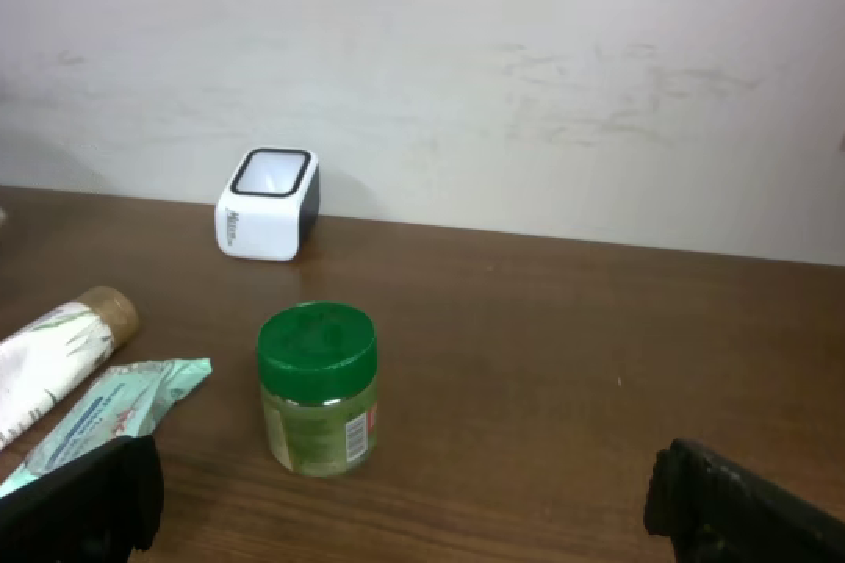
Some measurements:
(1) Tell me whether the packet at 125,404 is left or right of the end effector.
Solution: left
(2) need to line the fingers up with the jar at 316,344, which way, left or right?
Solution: left
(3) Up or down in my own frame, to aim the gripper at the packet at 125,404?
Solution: down
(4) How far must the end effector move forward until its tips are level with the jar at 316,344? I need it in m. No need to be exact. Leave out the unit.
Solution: 0.16
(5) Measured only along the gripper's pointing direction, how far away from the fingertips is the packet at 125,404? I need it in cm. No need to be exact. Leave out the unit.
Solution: 17
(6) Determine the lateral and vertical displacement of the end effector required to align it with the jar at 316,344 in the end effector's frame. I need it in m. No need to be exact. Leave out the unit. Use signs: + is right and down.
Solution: -0.04, 0.08
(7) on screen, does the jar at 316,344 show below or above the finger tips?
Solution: above
